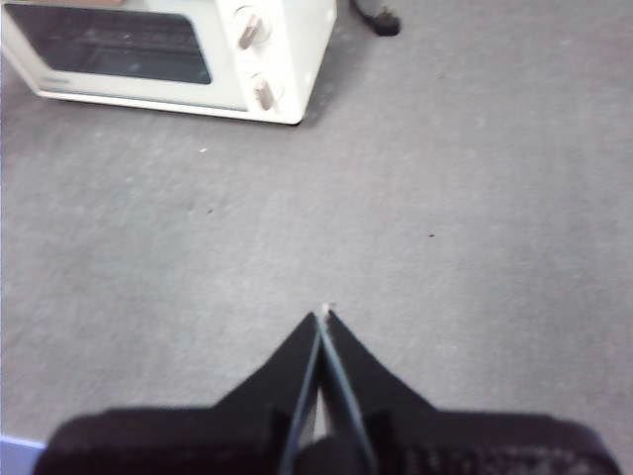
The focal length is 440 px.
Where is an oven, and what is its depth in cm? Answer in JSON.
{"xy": [287, 69], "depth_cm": 46.3}
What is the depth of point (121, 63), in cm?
52.2
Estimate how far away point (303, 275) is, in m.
0.456
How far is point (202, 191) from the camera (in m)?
0.520
